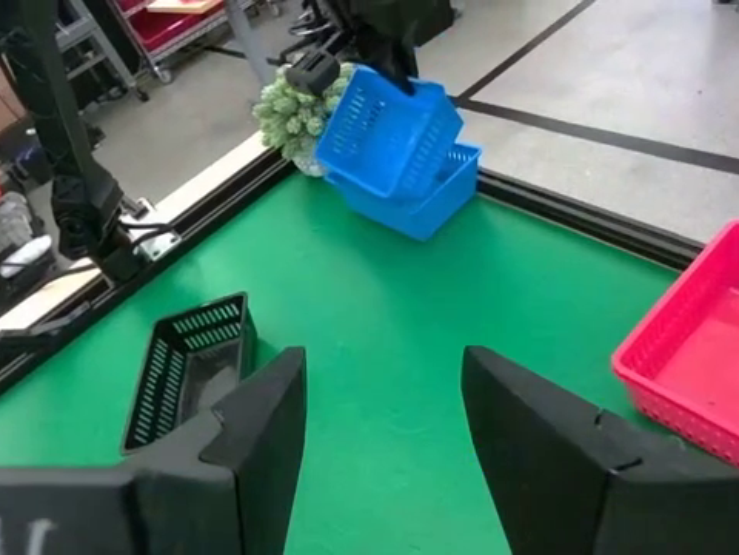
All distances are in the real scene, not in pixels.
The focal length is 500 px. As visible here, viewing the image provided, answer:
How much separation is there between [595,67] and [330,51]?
84.64 inches

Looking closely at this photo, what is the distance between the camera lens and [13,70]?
449 millimetres

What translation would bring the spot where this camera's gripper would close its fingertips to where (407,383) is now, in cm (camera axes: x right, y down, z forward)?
(2.9, 7.2, 32.5)

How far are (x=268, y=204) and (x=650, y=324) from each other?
50.9 cm

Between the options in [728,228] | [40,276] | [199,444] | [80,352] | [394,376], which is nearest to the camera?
[199,444]

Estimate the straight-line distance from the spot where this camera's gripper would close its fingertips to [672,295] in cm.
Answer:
30.4

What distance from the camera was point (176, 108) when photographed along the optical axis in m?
3.586

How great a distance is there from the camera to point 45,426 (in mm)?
536

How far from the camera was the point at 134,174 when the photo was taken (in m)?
3.027

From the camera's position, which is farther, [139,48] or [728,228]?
[139,48]

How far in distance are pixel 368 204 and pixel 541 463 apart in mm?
500

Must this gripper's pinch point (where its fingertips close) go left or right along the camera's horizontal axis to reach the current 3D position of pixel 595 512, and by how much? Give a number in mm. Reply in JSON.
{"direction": "right", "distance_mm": 24}

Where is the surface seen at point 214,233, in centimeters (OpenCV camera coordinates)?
(-21.9, -6.2, 69.4)

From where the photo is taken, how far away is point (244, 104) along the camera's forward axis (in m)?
3.200

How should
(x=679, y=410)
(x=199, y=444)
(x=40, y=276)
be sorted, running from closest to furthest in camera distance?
(x=199, y=444), (x=679, y=410), (x=40, y=276)

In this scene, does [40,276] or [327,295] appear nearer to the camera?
[327,295]

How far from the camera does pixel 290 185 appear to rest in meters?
0.718

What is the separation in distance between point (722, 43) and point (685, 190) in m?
0.880

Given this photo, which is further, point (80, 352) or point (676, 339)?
point (80, 352)

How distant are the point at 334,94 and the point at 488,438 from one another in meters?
0.580

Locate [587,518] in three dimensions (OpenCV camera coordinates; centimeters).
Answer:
(2.7, 3.0, 6.4)

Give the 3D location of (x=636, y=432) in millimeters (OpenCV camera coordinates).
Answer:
(36, 21, 69)

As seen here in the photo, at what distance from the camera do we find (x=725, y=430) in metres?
0.287

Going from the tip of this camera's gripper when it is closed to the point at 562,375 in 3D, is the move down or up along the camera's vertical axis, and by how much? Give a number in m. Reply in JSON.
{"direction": "down", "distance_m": 0.057}

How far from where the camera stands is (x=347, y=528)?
1.196 feet

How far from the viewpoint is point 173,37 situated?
12.773 ft

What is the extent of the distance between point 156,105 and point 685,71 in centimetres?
343.9
